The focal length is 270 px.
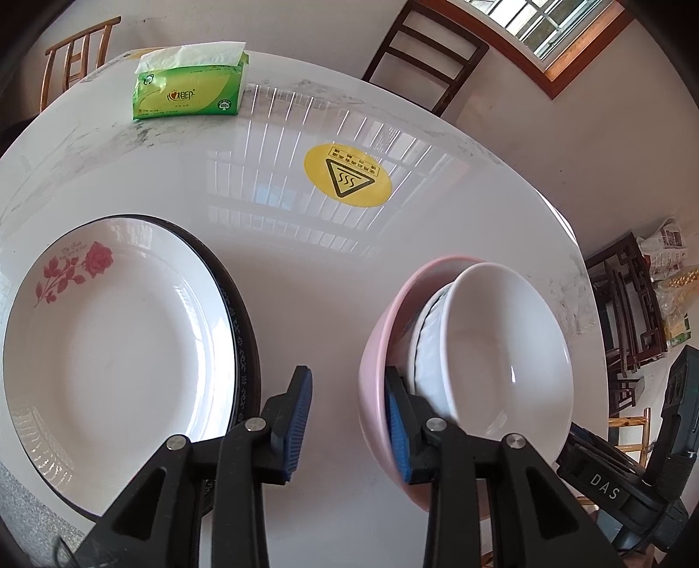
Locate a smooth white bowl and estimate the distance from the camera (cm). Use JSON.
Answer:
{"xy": [511, 363], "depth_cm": 15.0}

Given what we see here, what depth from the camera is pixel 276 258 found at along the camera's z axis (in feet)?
0.636

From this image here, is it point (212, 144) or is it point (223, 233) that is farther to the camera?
point (212, 144)

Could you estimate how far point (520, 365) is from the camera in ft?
0.479

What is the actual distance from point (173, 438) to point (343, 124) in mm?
365

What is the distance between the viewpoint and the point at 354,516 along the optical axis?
143 mm

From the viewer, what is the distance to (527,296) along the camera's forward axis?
0.454 ft

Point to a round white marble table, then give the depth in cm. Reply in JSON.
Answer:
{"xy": [271, 245], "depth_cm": 19.6}

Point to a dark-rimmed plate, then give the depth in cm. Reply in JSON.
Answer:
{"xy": [243, 323], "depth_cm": 13.9}

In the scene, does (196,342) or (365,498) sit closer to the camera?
(196,342)

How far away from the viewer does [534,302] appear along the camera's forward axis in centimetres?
13.7

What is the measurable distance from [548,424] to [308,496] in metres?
0.159

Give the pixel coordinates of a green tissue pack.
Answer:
[188,90]

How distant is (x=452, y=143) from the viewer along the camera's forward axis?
40.2 centimetres

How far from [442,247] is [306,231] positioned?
14.7cm

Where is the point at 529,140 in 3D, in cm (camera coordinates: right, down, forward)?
(87.4, -76.5, 87.2)

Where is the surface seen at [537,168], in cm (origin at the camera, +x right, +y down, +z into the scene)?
(100.2, -69.3, 99.7)

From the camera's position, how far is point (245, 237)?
190 millimetres

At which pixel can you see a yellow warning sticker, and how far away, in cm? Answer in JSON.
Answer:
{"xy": [347, 175], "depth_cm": 25.6}

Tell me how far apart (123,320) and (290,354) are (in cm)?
11.3

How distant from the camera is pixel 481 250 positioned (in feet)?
0.972

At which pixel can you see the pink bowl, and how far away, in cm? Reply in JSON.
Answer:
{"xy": [376, 358], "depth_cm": 10.2}

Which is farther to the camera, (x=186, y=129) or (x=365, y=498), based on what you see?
(x=186, y=129)
